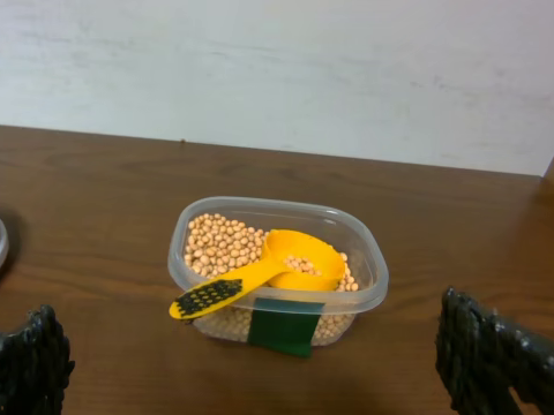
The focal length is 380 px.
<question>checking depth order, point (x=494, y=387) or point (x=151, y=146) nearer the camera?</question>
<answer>point (x=494, y=387)</answer>
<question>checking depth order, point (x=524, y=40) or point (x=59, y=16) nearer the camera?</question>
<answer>point (x=59, y=16)</answer>
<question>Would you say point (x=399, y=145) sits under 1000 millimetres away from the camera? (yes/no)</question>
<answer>yes</answer>
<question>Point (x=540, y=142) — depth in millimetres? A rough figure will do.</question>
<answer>662</answer>
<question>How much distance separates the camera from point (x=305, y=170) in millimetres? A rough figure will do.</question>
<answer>577</answer>
